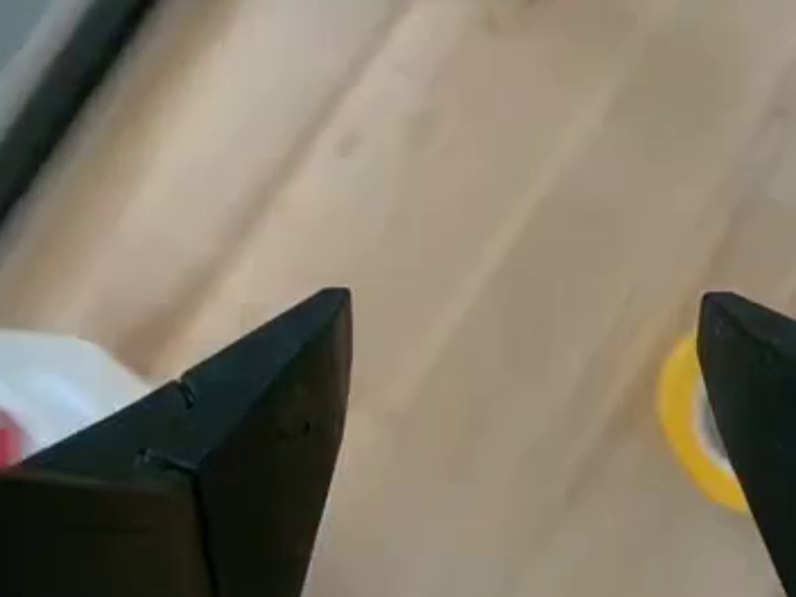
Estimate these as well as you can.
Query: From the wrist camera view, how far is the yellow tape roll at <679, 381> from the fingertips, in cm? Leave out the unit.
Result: 15.2
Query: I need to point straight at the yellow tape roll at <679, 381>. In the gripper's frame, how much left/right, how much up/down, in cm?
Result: right 6.2 / down 8.1
